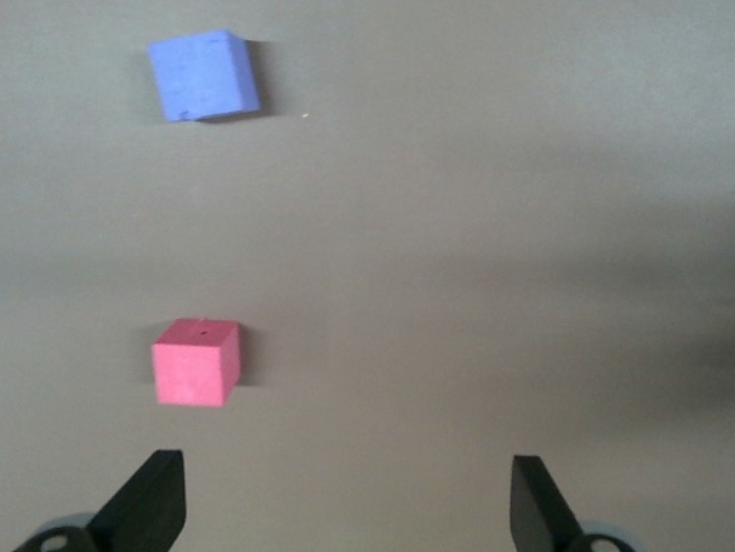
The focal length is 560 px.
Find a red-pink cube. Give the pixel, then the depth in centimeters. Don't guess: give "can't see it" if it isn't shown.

[196, 363], 49 cm

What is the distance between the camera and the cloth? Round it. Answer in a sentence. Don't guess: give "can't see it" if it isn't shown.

can't see it

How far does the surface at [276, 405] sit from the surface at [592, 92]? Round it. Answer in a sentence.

In the real scene, the surface at [592, 92] and the surface at [276, 405] are separated by 42 cm, point to point.

